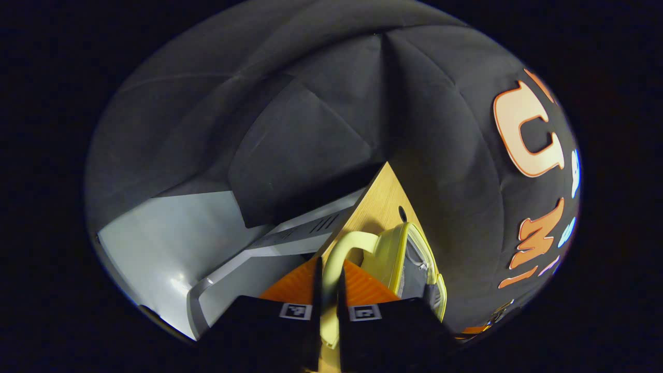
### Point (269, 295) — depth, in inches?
2.9

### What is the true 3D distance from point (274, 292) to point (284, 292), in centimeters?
0.6

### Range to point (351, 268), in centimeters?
11.7

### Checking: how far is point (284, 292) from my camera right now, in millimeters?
80

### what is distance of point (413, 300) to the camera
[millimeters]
64

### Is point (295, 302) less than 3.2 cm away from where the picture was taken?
No.

